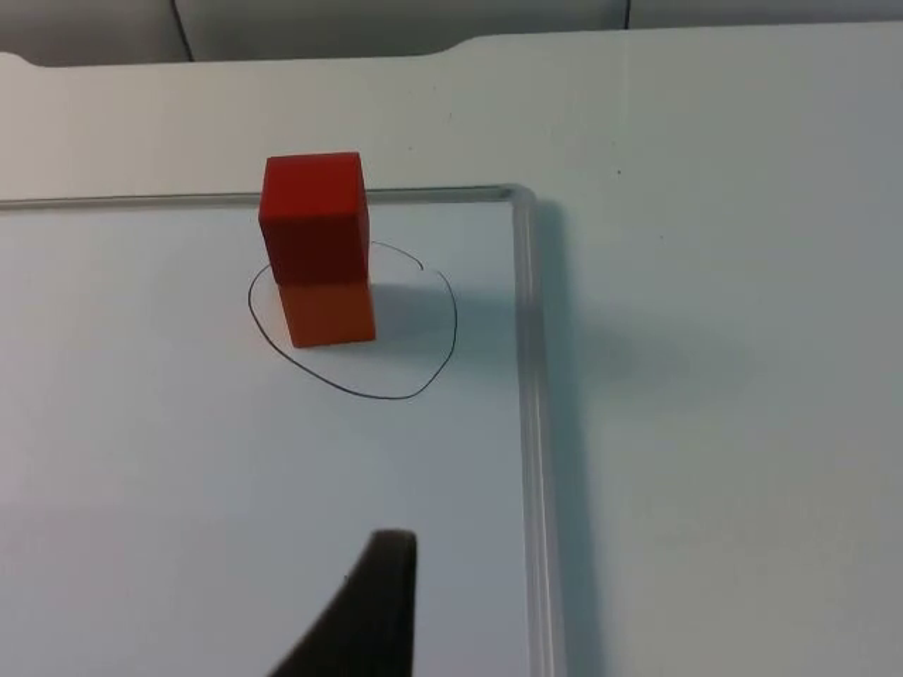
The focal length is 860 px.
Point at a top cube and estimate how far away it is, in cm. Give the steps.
Pixel: (315, 219)
Opposite edges: (310, 156), (317, 284)
Span in pixels = sqrt((317 - 310)**2 + (284 - 156)**2) = 128 px
Real span ~ 6.7 cm
Depth = focal length * real span / span in pixels = 860 * 6.7 / 128 = 45.0 cm
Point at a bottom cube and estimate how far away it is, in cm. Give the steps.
Pixel: (325, 313)
Opposite edges: (285, 317), (372, 308)
Span in pixels = sqrt((372 - 285)**2 + (317 - 308)**2) = 87 px
Real span ~ 4.9 cm
Depth = focal length * real span / span in pixels = 860 * 4.9 / 87 = 48.4 cm
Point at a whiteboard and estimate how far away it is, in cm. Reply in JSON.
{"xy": [195, 490], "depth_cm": 44.3}
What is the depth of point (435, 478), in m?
0.439
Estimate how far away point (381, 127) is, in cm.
65.7
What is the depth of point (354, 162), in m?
0.452
